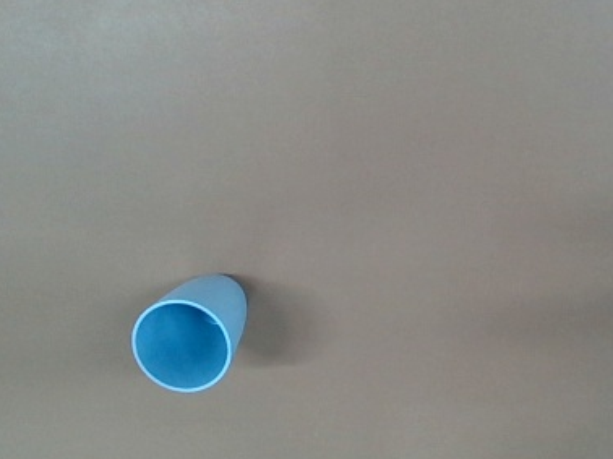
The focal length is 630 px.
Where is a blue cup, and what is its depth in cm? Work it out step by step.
Pixel: (187, 336)
Edge pixels: (144, 373), (245, 299)
Apparent span = √((245 - 144)² + (373 - 299)²) = 125 px
Actual span ≈ 10.3 cm
Distance = focal length × actual span / apparent span = 630 × 10.3 / 125 = 51.9 cm
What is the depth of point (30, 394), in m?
0.620
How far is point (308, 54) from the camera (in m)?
0.520
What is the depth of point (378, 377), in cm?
60.1
